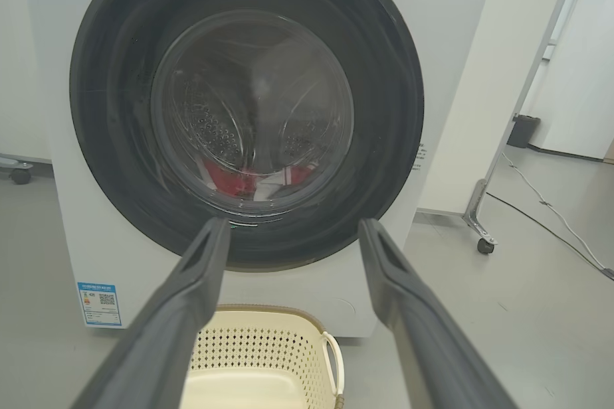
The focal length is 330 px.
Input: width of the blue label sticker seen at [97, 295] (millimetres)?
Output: 68 mm
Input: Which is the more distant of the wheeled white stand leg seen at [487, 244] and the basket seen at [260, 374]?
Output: the wheeled white stand leg
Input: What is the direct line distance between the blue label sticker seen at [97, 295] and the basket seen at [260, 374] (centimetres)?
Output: 33.1 cm
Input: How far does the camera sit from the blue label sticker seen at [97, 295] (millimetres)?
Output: 583 mm
